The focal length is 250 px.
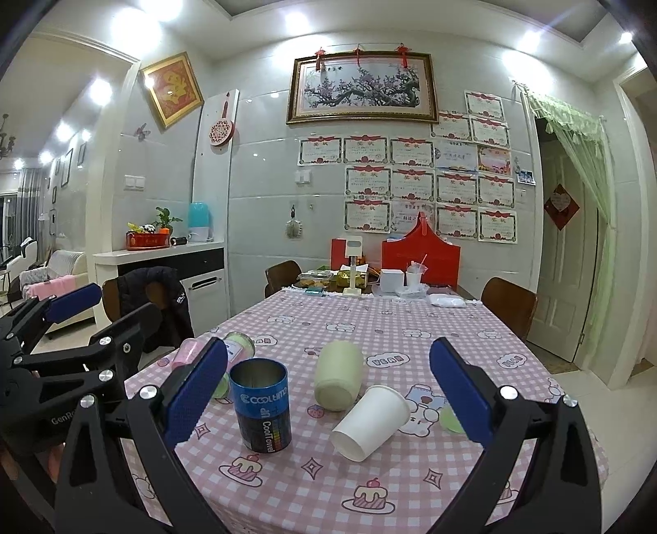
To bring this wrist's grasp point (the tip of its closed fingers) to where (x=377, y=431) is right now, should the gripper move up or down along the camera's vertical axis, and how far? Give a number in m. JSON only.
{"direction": "down", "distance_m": 0.149}

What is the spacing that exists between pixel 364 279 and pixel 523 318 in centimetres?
69.4

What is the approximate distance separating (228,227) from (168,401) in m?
1.78

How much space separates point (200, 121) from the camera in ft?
5.27

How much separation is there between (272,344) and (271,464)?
1.103ft

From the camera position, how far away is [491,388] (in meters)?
0.07

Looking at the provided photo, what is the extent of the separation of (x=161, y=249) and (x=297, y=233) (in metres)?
0.83

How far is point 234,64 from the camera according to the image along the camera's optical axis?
59.33 inches

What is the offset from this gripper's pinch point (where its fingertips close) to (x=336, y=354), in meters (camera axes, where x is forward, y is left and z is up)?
(0.253, -0.013, -0.098)

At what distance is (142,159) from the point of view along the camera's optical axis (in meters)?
1.17

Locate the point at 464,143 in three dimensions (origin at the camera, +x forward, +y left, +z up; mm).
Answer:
(1243, -837, 759)

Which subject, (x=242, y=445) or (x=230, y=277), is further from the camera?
(x=230, y=277)

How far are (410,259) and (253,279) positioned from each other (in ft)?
3.41

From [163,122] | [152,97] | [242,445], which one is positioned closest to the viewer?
[242,445]

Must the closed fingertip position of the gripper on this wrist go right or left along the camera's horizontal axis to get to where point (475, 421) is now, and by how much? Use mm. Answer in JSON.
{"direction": "right", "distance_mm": 50}

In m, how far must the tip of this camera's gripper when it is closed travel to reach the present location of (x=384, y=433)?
0.21

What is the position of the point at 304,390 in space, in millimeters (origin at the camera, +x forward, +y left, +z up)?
(394, 37, -206)

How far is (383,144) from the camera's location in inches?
53.97

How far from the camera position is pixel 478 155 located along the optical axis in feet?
4.05

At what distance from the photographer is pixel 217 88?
1.57 m

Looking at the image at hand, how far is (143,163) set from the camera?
3.896 ft

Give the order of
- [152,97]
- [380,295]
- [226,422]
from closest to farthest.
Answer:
[226,422] < [380,295] < [152,97]

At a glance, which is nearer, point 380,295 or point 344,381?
point 344,381

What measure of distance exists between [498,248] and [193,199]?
2138 millimetres

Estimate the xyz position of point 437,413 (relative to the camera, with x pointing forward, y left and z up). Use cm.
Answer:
(31.7, -17.0, -22.3)

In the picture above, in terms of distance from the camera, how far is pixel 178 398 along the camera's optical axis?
0.220 ft

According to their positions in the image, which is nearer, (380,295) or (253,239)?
(380,295)
